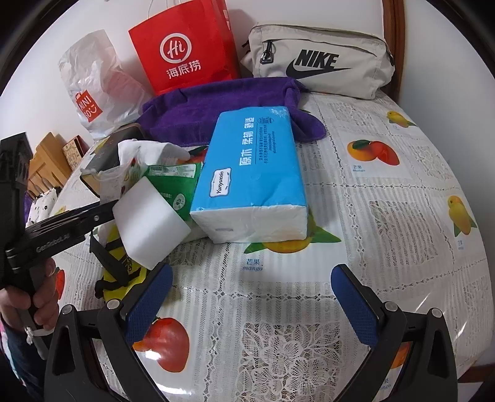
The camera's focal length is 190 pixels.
Q1. Does the blue tissue pack at column 250, row 197 have a width larger than 50 millimetres? (Y/N)
A1. Y

Q2. How distant is the white sponge block at column 152, row 229 from the purple towel at column 182, row 117?
A2. ~315 millimetres

Q3. For my depth test, please say which of the purple towel at column 182, row 117 and the blue tissue pack at column 250, row 197 is the farther object.
A3. The purple towel, I'd say.

